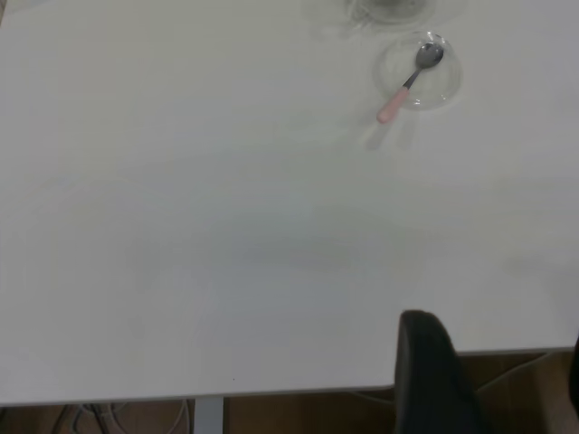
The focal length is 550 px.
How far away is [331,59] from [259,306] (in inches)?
10.93

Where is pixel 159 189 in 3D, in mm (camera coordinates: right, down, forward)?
(-130, -33, 531)

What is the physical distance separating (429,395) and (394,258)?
410mm

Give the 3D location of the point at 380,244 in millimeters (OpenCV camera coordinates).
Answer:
(76, 19, 500)

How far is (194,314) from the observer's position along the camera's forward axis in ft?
1.576

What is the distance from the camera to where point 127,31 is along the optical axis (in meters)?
0.612

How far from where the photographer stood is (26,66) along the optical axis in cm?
59.7

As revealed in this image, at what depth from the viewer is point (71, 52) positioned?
0.602 m

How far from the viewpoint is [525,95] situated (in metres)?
0.560

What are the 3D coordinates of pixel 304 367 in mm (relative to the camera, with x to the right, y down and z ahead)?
(7, 119, 459)

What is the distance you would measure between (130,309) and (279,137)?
21.5cm

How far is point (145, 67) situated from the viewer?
0.591m

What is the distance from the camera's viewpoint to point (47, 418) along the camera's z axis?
121.0 cm

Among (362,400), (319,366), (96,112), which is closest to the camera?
(319,366)

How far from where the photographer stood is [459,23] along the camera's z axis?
601 millimetres

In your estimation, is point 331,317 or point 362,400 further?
point 362,400

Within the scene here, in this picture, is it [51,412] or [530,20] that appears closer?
[530,20]

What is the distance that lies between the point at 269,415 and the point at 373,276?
30.61 inches

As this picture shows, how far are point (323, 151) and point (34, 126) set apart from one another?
29.3 cm

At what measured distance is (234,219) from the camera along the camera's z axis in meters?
0.516

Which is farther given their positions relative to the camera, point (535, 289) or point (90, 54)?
point (90, 54)

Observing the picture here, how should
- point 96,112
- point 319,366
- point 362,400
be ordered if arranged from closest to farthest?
point 319,366 → point 96,112 → point 362,400

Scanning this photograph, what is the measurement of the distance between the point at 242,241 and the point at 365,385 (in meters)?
0.165
